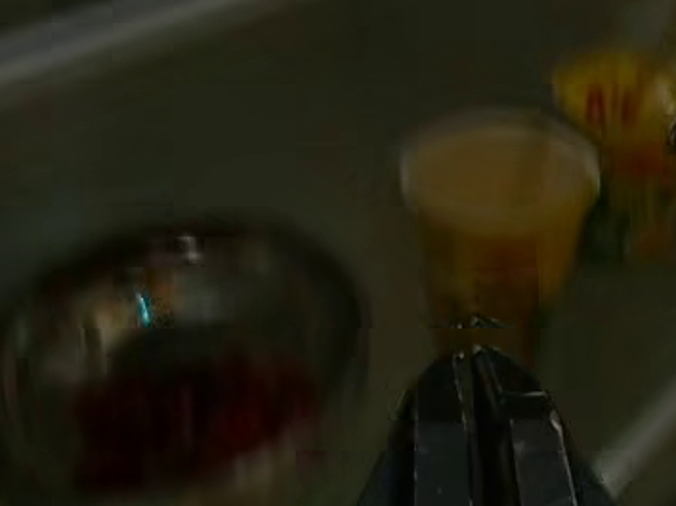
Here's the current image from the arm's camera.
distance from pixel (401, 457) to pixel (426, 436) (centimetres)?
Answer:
0.4 cm or so.
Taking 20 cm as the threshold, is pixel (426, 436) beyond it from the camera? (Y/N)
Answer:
N
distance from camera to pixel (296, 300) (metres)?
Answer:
Somewhere near 0.379 m.
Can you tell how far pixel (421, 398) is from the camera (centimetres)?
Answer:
The camera is 8.9 cm from pixel (421, 398).
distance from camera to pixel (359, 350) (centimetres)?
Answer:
Approximately 34.4 cm.
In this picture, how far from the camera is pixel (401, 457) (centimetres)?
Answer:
Maybe 8.0 cm.
